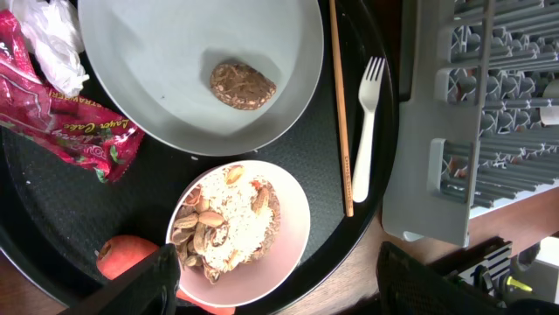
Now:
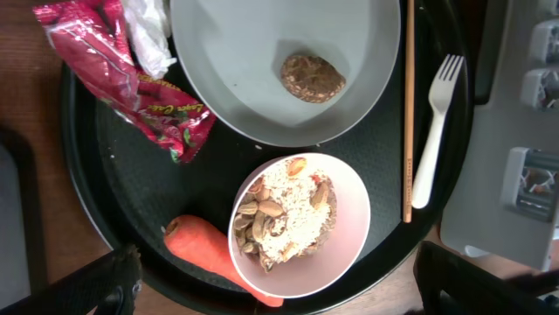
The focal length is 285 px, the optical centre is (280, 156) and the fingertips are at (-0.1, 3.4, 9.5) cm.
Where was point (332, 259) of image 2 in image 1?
[279, 261]
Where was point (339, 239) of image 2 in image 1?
[284, 241]
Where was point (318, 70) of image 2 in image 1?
[245, 79]
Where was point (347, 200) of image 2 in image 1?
[288, 203]
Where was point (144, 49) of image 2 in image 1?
[50, 66]
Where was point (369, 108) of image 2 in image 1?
[302, 111]
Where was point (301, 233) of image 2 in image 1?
[245, 239]
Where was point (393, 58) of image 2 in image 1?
[319, 63]
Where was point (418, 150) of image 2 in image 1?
[354, 149]
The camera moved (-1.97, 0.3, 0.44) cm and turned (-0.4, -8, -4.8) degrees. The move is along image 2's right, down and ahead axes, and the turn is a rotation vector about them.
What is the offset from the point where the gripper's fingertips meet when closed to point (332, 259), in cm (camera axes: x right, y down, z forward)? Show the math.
In image 1: (279, 261)
Lens distortion: small
With the camera's turn undone = (279, 261) rotated by (0.4, 8, 4.8) degrees = (310, 261)
Parallax in x = 310 - 332 = -22 px
Pixels from centre = 310 - 280 = 30 px
Depth = (focal length · move right - pixels from centre · move ahead) / parallax = (285 · (-1.97) - 30 · 0.44) / (-22) = (-561.45 - 13.2) / (-22) = -574.65 / (-22) = 26.1 cm
Right of the camera = (x - centre x) · depth / focal length = (332 - 280) · 26.1 / 285 = 4.8 cm
Down from the camera = (y - centre y) · depth / focal length = (259 - 156) · 26.1 / 285 = 9.4 cm
Offset = (right, down, depth) - fingertips = (4.8, 9.4, 26.1) - (-0.1, 3.4, 9.5) = (4.9, 6.0, 16.6) cm
Between the fingers? no
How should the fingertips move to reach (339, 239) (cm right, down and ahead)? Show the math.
In image 1: (284, 241)
Lens distortion: small
With the camera's turn undone = (284, 241) rotated by (0.4, 8, 4.8) degrees = (317, 241)
Parallax in x = 317 - 339 = -22 px
Pixels from centre = 317 - 280 = 37 px
Depth = (focal length · move right - pixels from centre · move ahead) / parallax = (285 · (-1.97) - 37 · 0.44) / (-22) = (-561.45 - 16.28) / (-22) = -577.73 / (-22) = 26.3 cm
Right of the camera = (x - centre x) · depth / focal length = (339 - 280) · 26.3 / 285 = 5.4 cm
Down from the camera = (y - centre y) · depth / focal length = (239 - 156) · 26.3 / 285 = 7.7 cm
Offset = (right, down, depth) - fingertips = (5.4, 7.7, 26.3) - (-0.1, 3.4, 9.5) = (5.5, 4.3, 16.8) cm
Between the fingers? no
